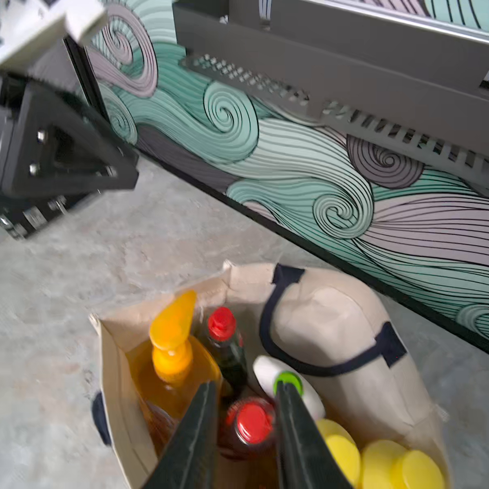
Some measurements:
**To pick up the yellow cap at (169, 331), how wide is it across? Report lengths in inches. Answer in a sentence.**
The yellow cap at (169, 331) measures 1.2 inches across.

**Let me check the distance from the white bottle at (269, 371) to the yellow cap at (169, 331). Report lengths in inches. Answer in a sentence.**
The 3D distance between the white bottle at (269, 371) and the yellow cap at (169, 331) comes to 4.8 inches.

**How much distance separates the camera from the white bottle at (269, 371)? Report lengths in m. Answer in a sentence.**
The z-distance from the camera to the white bottle at (269, 371) is 0.288 metres.

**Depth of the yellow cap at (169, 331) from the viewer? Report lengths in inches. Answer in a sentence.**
From where the picture was taken, the yellow cap at (169, 331) is about 9.0 inches away.

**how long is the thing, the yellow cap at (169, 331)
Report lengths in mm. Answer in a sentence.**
The maximum extent of the yellow cap at (169, 331) is roughly 72 millimetres.

